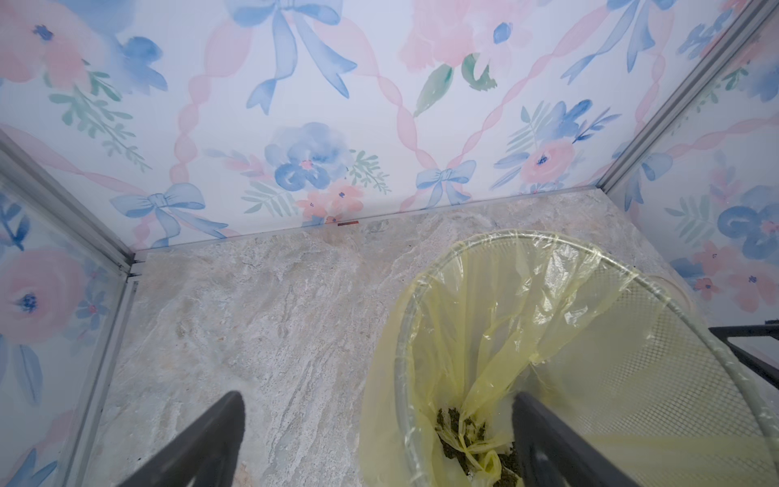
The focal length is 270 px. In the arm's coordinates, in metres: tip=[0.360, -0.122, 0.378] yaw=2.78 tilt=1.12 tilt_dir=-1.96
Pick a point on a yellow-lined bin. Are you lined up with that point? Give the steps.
Yellow-lined bin: at (401, 337)
Spot straight below the gripper: (365, 454)
Offset right in the picture: about 0.020 m
Offset up in the picture: about 0.057 m
Picture right, in the arm's axes = (cos(yaw), sin(yaw)) = (cos(2.78), sin(2.78)) = (-0.935, 0.354)
Picture up, in the arm's axes = (-sin(yaw), cos(yaw)) = (-0.354, -0.935)
Move = offset right * picture right + offset up * picture up = 0.020 * (-0.935, 0.354) + 0.057 * (-0.354, -0.935) = (-0.039, -0.046) m
Target = tip + move = (0.360, -0.122) + (-0.039, -0.046) = (0.321, -0.168) m
Distance to move = sqrt((-0.039)^2 + (-0.046)^2) = 0.060 m
Lined up (within 0.02 m)? 0.060 >= 0.02, so no
